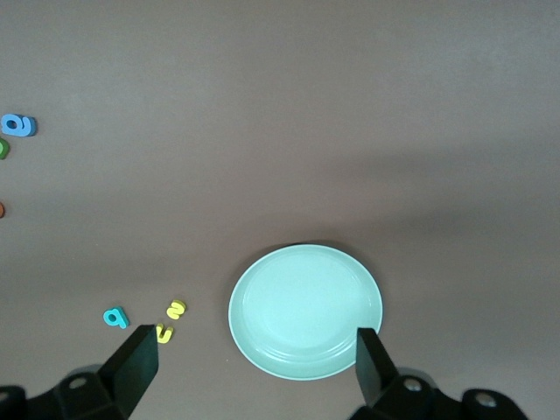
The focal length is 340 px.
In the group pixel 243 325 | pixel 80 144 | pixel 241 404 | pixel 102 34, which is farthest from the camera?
pixel 241 404

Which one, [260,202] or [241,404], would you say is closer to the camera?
[260,202]

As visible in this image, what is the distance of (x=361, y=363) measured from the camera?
13.8 cm

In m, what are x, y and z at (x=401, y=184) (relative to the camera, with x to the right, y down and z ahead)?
(0.146, -0.033, 0.415)

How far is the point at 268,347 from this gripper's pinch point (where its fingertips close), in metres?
0.325

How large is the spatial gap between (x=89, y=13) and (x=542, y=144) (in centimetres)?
54.1

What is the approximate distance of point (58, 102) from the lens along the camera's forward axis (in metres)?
0.388

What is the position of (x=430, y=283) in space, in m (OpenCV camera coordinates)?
(0.199, 0.096, 0.451)

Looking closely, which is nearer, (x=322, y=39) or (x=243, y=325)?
(x=322, y=39)

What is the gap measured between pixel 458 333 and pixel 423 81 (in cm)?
34.3

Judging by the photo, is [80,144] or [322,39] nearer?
[322,39]

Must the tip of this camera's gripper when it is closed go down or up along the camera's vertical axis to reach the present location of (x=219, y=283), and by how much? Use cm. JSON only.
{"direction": "down", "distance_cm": 3.5}

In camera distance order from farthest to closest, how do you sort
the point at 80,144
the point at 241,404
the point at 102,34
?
the point at 241,404 → the point at 80,144 → the point at 102,34

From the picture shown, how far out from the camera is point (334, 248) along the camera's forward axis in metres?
0.437

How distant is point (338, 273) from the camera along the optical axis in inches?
17.27

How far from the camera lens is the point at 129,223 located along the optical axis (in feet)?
1.399

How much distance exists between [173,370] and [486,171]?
1.639 ft

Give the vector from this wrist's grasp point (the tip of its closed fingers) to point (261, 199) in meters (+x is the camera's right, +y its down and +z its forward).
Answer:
(-0.015, -0.074, 0.255)

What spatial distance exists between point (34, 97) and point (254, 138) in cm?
25.7

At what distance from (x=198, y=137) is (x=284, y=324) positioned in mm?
268

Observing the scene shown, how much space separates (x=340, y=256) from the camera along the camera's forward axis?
42.1 cm

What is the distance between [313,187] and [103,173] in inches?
10.10

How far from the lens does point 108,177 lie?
0.411 metres

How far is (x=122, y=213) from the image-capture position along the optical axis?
0.423m

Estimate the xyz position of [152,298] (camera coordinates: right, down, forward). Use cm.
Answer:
(-17.5, 11.8, 45.6)

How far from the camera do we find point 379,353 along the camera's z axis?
12.3 cm

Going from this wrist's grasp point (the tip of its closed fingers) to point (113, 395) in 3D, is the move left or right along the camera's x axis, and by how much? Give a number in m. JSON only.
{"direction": "left", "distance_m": 0.046}
